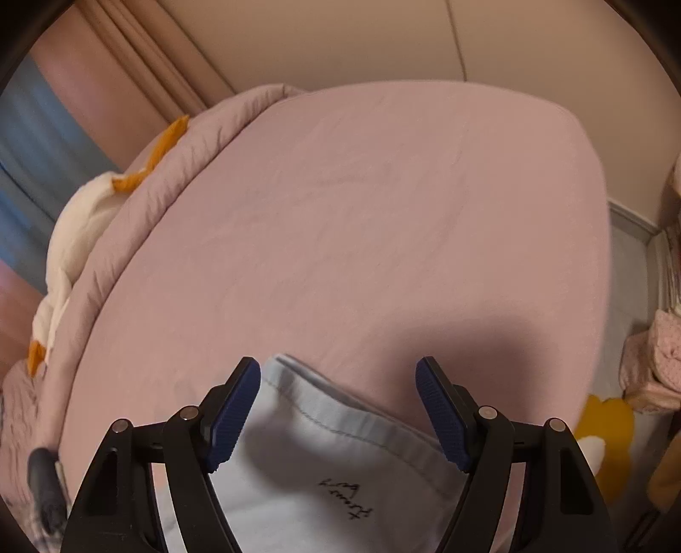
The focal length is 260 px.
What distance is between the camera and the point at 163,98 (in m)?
0.820

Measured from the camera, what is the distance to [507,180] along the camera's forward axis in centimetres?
16.7

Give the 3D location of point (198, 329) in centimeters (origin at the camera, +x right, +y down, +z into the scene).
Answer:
(-13.1, 3.4, 21.9)

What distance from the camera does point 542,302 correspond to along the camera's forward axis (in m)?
0.121

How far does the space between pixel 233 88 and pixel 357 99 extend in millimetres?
1276

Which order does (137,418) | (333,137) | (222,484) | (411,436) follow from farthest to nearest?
(333,137)
(137,418)
(222,484)
(411,436)

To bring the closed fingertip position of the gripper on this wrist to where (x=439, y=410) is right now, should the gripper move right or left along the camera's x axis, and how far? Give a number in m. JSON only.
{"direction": "right", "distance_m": 0.036}

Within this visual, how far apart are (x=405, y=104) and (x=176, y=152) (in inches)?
20.14

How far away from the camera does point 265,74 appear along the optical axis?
0.882 m

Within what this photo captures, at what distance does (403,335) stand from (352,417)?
55mm

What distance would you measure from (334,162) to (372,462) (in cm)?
26.8

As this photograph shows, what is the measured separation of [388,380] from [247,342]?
4.26 inches

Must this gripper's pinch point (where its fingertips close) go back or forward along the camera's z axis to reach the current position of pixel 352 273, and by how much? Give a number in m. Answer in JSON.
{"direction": "forward", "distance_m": 0.051}

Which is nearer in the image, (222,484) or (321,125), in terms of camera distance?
(222,484)

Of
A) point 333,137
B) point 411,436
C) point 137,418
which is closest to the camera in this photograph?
point 411,436

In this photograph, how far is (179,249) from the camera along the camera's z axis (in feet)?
1.055

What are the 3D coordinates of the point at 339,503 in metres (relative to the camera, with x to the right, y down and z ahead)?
(0.000, 0.115, 0.109)

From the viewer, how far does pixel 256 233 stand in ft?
0.810

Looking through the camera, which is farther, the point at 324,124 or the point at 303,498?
the point at 324,124

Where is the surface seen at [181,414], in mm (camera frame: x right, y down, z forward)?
(-53, 42, 71)

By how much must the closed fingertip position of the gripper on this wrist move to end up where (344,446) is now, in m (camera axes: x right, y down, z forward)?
(0.002, 0.048, -0.003)

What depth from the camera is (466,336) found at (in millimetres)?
132

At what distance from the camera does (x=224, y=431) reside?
0.239 feet

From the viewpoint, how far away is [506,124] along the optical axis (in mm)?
196

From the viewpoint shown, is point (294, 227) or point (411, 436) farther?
point (294, 227)

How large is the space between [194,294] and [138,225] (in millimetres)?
354

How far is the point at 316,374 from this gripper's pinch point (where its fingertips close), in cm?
3.3
